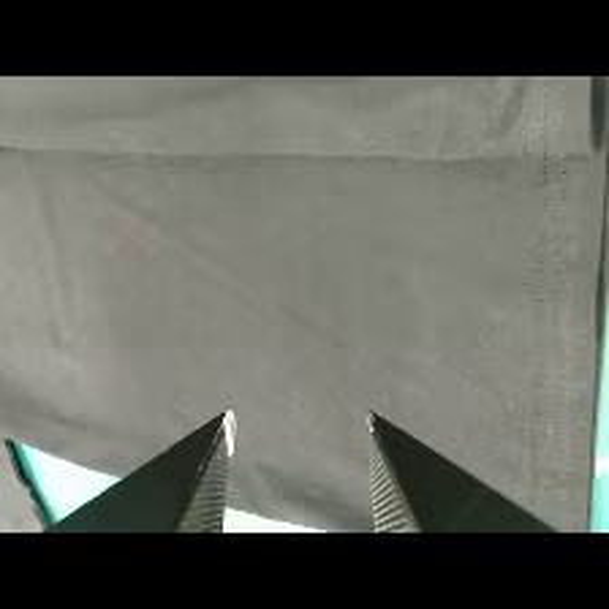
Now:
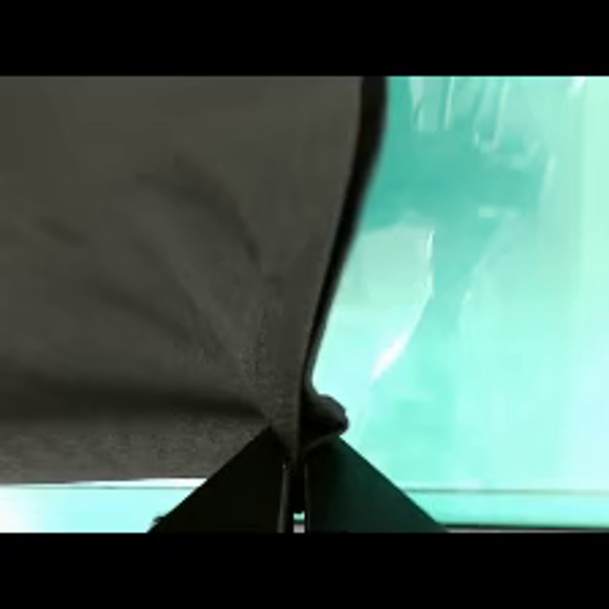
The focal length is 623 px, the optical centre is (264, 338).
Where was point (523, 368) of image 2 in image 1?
out of view
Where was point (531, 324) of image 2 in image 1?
out of view
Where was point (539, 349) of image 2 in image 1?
out of view
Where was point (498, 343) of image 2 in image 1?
out of view
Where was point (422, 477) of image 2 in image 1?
out of view
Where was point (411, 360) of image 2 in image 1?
out of view
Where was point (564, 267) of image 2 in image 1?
out of view
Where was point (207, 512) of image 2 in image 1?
on the gripper
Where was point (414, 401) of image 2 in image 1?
out of view
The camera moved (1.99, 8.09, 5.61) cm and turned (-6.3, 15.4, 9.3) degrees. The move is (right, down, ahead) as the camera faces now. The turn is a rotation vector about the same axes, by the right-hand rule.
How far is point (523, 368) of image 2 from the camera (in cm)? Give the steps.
In image 1: out of view, so can't triangulate
Estimated depth ≈ 27.6 cm
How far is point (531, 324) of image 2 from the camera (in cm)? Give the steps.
In image 1: out of view, so can't triangulate
Estimated depth ≈ 26.7 cm
